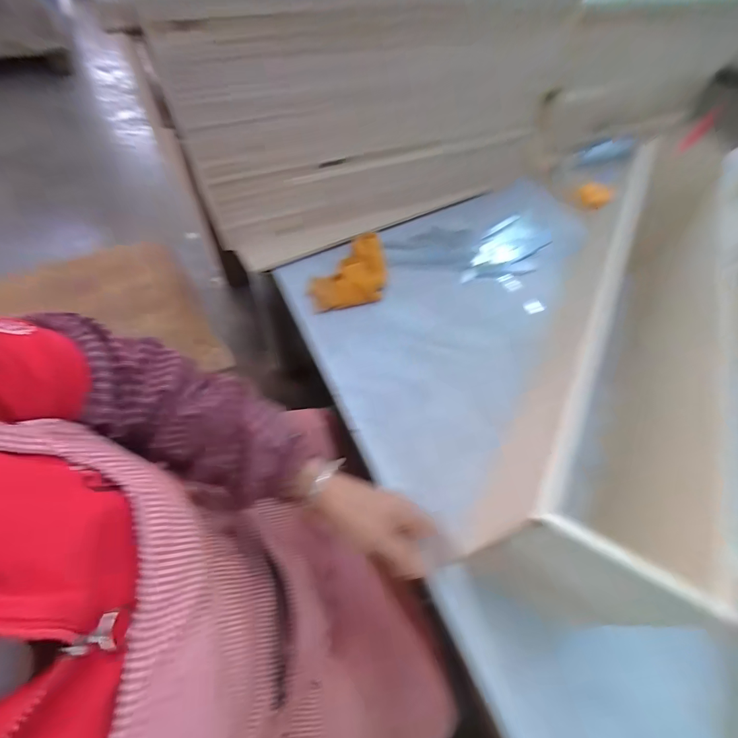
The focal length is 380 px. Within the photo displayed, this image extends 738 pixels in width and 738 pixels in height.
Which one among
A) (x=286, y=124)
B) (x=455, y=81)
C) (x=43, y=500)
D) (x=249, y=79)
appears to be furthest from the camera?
(x=455, y=81)

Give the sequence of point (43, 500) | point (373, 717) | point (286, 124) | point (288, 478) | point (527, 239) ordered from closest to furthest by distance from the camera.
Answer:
point (43, 500) → point (288, 478) → point (373, 717) → point (286, 124) → point (527, 239)

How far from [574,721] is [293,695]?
10.17 inches

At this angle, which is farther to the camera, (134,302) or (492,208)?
(134,302)

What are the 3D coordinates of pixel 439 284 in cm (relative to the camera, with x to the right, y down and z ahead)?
(12.0, -14.3, 63.9)

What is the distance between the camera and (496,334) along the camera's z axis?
57.6 cm

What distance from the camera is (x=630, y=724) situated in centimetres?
33.4

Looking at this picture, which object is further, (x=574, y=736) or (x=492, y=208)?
(x=492, y=208)

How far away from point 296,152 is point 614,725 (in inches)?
29.80

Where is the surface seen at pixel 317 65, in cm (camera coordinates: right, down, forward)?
(-7.0, -41.3, 51.6)

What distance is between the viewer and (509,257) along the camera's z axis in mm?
697

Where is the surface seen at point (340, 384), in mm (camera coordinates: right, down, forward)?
(-39, 21, 523)

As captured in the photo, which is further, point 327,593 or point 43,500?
point 327,593

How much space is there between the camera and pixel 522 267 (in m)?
0.680

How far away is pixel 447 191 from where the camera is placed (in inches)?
29.50

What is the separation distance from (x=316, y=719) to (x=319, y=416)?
1.225 ft

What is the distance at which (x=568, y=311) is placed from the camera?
1.835 ft

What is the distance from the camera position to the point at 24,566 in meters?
0.158

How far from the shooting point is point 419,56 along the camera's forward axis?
584 millimetres

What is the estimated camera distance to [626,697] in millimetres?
341

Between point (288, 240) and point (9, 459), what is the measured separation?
518 mm

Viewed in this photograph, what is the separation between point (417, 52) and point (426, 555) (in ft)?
2.299

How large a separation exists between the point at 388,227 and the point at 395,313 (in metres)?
0.207
